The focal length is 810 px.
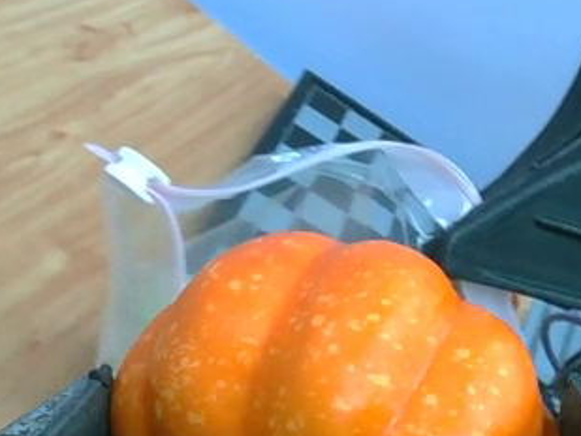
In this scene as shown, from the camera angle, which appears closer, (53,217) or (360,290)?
(360,290)

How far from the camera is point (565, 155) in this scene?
253 mm

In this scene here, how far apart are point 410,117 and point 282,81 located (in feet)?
0.449

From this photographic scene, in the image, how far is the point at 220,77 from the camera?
74.1 cm

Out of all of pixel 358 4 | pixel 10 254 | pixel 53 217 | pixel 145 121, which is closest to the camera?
pixel 10 254

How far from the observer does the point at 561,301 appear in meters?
0.254

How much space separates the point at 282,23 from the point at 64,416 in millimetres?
762

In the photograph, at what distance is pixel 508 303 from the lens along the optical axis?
9.77 inches

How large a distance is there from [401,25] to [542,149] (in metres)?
0.552

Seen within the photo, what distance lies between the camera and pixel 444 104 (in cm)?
80.9

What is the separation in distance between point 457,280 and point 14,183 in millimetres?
380

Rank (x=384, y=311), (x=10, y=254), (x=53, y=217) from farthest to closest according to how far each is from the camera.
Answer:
(x=53, y=217) > (x=10, y=254) > (x=384, y=311)

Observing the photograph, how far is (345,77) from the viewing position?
0.843 meters

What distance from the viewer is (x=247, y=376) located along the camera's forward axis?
0.119 metres

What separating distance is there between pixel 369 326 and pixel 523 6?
68.3cm

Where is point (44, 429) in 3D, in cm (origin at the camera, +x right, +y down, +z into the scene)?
(-3.4, 2.9, 11.2)

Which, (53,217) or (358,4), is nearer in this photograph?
(53,217)

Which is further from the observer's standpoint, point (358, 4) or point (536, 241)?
point (358, 4)

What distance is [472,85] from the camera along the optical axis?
78.8cm

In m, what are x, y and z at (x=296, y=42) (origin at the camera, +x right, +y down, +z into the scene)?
(0.008, -0.177, 0.847)

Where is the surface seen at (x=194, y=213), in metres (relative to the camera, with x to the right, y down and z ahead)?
(-0.027, -0.001, 0.238)

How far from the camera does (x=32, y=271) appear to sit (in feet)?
1.637
